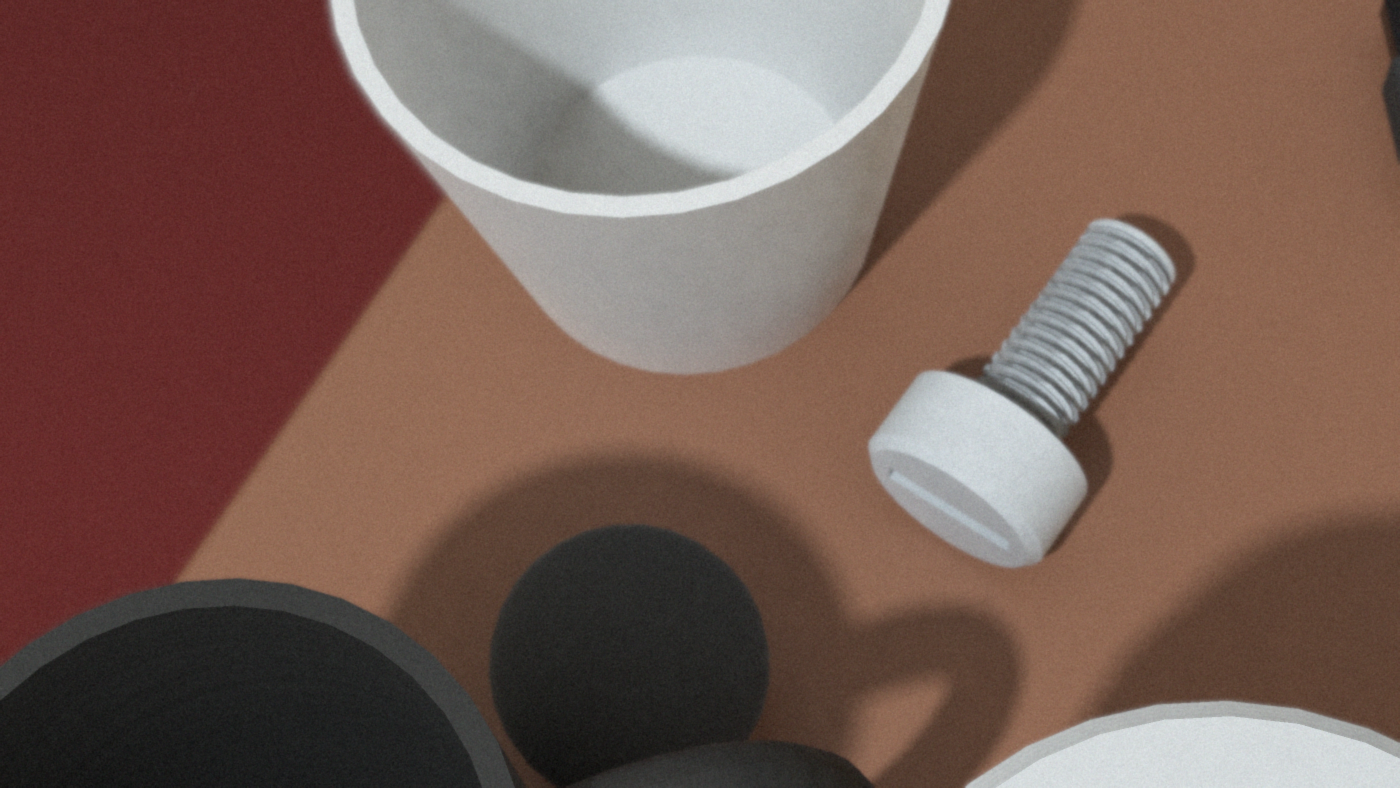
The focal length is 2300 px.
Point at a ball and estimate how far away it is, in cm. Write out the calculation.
Location: (626, 653)
Edges: (489, 680), (759, 612)
Apparent size = sqrt((759 - 489)^2 + (680 - 612)^2) = 278 px
Real size: about 3.9 cm
Distance = focal length * real size / apparent size = 2300 * 3.9 / 278 = 32.3 cm
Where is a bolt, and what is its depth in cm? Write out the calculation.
Location: (1014, 416)
Edges: (933, 531), (1142, 232)
Apparent size = sqrt((1142 - 933)^2 + (531 - 232)^2) = 365 px
Real size: about 5.5 cm
Distance = focal length * real size / apparent size = 2300 * 5.5 / 365 = 34.7 cm
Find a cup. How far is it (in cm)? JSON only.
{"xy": [658, 134], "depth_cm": 38.0}
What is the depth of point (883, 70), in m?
0.347
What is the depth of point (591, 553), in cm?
31.6
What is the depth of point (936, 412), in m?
0.328
